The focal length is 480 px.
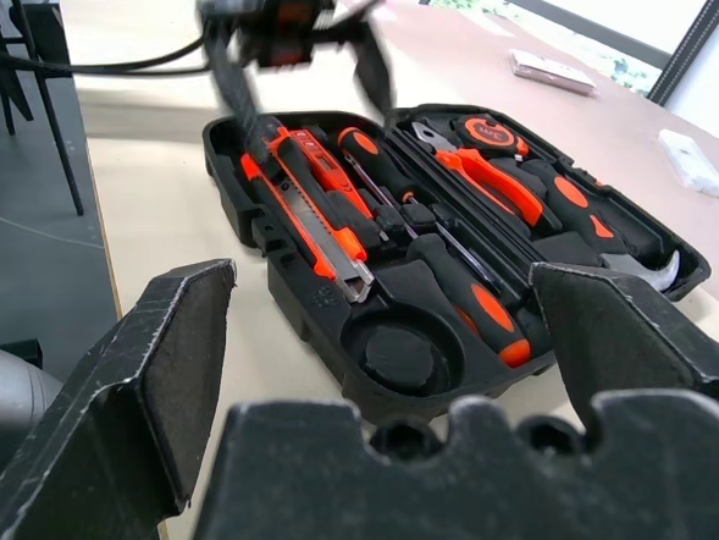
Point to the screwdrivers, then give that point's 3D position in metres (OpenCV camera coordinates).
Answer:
[449,268], at (0.051, -0.001, 0.274)

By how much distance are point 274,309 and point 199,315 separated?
0.178 meters

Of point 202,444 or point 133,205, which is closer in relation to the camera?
point 202,444

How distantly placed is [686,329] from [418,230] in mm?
241

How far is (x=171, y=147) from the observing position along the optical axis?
0.349 metres

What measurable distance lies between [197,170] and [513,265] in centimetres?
22.1

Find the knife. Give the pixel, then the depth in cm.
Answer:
(319, 219), 27.9 cm

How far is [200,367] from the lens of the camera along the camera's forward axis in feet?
0.252

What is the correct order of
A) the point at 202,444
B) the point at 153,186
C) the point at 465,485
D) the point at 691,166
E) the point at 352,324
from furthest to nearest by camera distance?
1. the point at 691,166
2. the point at 153,186
3. the point at 352,324
4. the point at 202,444
5. the point at 465,485

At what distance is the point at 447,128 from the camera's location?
0.415 m

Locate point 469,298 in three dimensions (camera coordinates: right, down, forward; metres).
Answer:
(0.058, 0.015, 0.258)

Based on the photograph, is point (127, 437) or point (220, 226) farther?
point (220, 226)

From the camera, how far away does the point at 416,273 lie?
26.7cm

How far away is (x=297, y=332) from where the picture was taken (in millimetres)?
243

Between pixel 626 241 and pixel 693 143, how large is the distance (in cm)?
43.5

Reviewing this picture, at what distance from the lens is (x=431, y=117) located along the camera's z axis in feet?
1.382

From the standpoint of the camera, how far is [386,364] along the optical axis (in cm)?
22.3

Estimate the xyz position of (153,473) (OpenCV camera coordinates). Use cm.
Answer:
(-2.8, 2.7, 6.4)

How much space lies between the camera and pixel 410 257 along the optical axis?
289 mm
